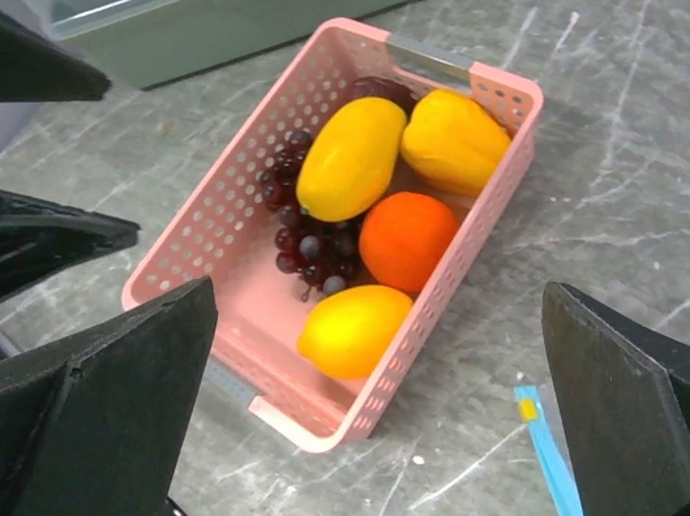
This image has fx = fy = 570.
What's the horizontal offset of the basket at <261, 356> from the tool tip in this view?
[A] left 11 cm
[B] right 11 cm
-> A
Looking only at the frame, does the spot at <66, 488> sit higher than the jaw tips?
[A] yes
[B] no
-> B
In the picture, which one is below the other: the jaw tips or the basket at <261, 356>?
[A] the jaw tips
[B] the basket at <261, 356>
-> B
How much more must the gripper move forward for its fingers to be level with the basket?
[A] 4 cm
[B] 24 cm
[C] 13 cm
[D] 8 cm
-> C
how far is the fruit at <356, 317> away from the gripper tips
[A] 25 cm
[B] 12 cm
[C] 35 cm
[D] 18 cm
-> A
